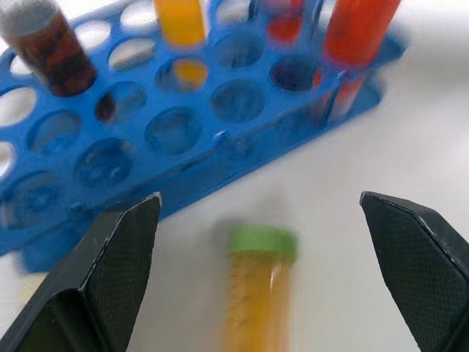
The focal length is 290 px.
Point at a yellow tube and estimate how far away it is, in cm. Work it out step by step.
Pixel: (262, 251)
Edges: (230, 288), (288, 291)
Size in the image = √((288 - 230)² + (291 - 288)²) = 58 px
Physical size ≈ 2.6 cm
Depth = focal length · physical size / size in the image = 290 · 2.6 / 58 = 13.0 cm
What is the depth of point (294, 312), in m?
0.137
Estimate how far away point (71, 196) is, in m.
0.133
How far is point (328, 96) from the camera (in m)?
0.157
